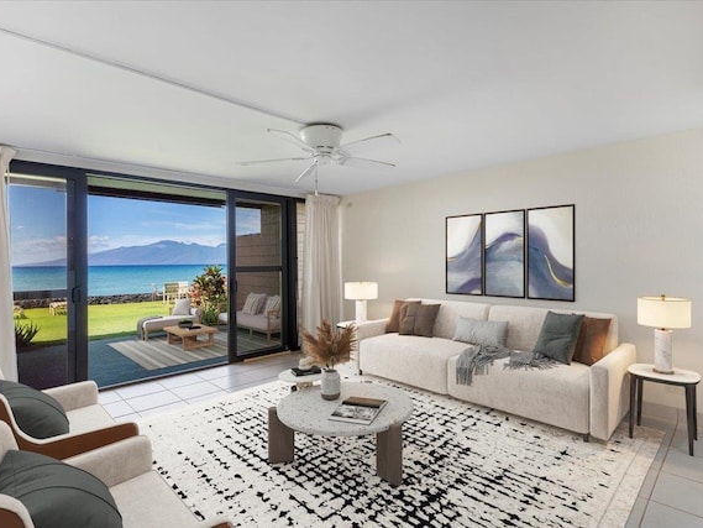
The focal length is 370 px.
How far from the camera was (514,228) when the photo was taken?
439 centimetres

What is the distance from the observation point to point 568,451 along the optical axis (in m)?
2.82

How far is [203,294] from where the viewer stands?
794 centimetres

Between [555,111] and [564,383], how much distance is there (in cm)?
216

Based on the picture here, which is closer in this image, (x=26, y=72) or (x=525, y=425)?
(x=26, y=72)

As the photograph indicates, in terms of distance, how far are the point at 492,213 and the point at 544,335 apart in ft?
5.29

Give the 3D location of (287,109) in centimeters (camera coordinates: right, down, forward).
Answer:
(-48, -115, 275)

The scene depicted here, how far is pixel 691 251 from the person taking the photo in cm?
332

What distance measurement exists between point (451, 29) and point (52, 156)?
4056mm

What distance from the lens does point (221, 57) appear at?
2051mm

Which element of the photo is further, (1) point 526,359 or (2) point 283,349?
(2) point 283,349

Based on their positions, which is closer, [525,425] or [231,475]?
[231,475]

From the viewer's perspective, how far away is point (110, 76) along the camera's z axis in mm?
2199

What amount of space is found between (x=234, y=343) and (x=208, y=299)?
302 cm

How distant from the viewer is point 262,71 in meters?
2.21

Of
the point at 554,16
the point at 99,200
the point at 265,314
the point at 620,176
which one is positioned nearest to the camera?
the point at 554,16

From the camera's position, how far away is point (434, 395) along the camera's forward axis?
398 cm

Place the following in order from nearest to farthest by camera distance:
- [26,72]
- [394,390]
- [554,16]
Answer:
1. [554,16]
2. [26,72]
3. [394,390]

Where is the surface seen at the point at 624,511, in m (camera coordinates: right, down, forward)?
(1.55, 1.41, 2.16)

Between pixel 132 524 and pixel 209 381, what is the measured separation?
3204 millimetres

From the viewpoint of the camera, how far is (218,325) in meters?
7.98

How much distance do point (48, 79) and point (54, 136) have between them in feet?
4.11

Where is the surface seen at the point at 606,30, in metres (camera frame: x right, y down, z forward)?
(1.27, -1.17, 1.89)
